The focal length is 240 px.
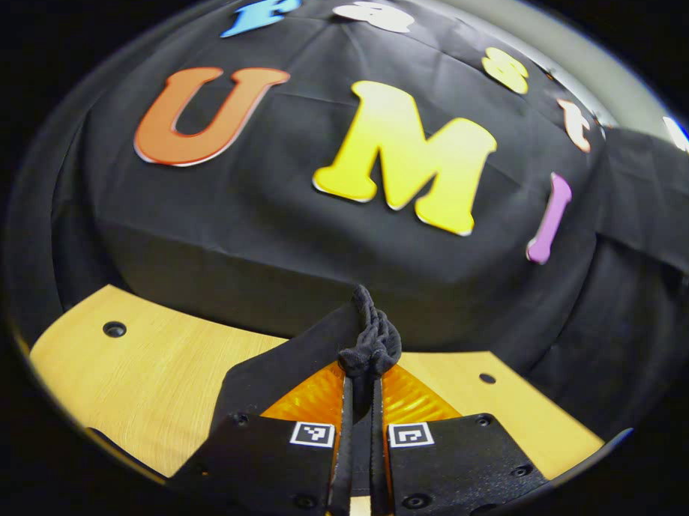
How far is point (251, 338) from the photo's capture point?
0.419 metres

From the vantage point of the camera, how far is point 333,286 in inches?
17.11

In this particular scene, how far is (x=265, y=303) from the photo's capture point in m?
0.425

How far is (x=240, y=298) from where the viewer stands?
1.354ft

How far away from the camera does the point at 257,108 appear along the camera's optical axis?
0.335m

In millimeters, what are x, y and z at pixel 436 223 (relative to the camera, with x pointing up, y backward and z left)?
(77, -436, -177)

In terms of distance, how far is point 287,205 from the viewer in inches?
14.98

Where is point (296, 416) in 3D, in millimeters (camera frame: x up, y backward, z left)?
(-70, -74, 21)

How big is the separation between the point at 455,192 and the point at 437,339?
0.388m

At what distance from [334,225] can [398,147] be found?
20.0cm

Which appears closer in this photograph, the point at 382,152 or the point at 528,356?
the point at 382,152

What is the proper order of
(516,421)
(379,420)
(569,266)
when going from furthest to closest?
(569,266) > (516,421) > (379,420)

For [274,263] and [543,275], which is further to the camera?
[543,275]

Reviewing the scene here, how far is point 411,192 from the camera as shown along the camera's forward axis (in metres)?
0.412

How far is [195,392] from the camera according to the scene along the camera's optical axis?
0.761ft

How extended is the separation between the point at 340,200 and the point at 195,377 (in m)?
0.396

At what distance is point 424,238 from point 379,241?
9.4 centimetres

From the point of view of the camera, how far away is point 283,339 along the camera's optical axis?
456mm

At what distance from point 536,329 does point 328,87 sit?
0.922 metres

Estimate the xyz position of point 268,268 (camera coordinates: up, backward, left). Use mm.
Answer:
(-20, -402, 132)

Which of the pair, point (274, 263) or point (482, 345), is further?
point (482, 345)

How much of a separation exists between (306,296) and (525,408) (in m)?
0.555

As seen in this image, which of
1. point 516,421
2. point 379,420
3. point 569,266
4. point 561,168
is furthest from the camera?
point 569,266
